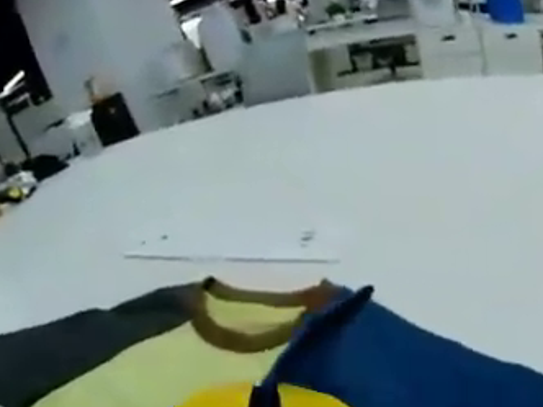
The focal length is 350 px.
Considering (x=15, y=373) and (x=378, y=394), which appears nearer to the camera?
(x=378, y=394)

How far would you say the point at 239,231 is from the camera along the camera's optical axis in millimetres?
421

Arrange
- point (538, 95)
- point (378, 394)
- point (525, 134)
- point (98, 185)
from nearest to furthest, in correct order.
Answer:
point (378, 394) → point (525, 134) → point (538, 95) → point (98, 185)

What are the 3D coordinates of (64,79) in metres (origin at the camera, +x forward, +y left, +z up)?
(2.644, 1.877, 1.176)

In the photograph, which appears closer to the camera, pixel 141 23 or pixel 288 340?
pixel 288 340

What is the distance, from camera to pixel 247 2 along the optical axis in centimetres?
406.5

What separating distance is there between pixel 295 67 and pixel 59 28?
227.5 cm

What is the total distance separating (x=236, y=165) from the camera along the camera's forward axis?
614 millimetres

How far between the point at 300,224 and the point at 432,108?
0.389 m

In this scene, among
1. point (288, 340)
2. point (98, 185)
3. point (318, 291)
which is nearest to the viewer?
point (288, 340)

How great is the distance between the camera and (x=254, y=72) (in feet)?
5.955

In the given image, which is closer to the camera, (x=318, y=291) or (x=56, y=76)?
(x=318, y=291)

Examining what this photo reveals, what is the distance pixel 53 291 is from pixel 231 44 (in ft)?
7.063

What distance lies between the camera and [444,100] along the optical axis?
613 mm

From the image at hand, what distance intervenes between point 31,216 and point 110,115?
1934 millimetres

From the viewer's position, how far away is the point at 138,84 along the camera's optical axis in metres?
2.637

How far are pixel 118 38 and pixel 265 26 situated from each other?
1.262m

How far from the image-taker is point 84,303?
1.253 feet

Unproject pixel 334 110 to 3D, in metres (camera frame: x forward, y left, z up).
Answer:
(0.729, -0.137, 0.203)

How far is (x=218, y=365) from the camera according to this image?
250mm

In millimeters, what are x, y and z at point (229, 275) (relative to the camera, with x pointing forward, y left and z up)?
(354, 43, -75)

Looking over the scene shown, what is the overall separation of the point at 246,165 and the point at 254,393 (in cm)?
52.0

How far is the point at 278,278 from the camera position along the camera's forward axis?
12.91 inches
